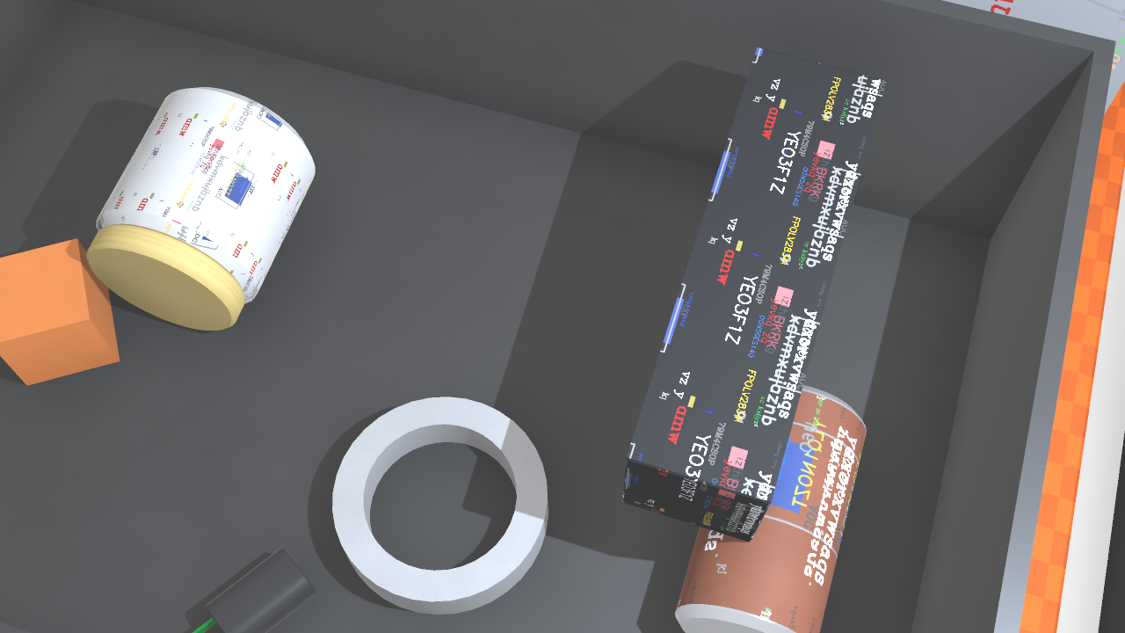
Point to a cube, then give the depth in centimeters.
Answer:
(54, 314), 66.8 centimeters

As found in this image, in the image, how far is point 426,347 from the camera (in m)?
0.713

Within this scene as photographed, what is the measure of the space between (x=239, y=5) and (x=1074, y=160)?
475 mm

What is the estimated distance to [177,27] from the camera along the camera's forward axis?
81.6cm

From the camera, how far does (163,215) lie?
25.54 inches

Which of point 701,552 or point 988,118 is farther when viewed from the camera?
point 988,118

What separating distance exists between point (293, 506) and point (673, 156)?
295mm

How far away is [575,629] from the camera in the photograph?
0.642m

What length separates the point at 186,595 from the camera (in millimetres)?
651

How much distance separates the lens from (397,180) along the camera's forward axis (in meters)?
0.763

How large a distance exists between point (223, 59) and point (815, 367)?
0.403 metres

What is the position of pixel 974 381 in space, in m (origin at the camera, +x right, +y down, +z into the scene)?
(0.208, 0.033, 0.662)

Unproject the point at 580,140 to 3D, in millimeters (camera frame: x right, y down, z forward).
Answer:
(11, -104, 775)

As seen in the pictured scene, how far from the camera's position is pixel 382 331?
28.26 inches

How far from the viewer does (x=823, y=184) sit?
58.1cm

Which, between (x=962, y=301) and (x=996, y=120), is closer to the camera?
(x=996, y=120)

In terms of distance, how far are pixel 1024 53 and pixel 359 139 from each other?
1.231 feet

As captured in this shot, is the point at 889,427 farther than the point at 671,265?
No

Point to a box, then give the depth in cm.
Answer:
(752, 297), 56.1 cm
